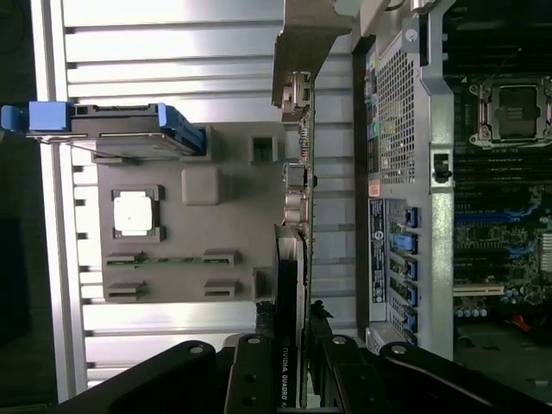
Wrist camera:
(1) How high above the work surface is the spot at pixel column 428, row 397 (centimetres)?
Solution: It's 31.4 centimeters up.
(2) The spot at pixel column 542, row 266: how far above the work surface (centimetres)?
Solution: It's 1.9 centimeters up.
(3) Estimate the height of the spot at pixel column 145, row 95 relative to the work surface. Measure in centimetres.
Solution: Its height is 0.0 centimeters.
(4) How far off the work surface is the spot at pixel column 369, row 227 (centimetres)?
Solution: It's 1.5 centimeters up.
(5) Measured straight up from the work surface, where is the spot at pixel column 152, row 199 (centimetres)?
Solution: It's 2.2 centimeters up.
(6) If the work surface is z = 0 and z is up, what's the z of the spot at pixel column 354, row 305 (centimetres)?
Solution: It's 0.0 centimeters up.
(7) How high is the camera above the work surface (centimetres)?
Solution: It's 40.2 centimeters up.
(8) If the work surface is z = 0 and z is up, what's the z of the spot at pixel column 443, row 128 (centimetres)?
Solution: Its height is 16.9 centimeters.
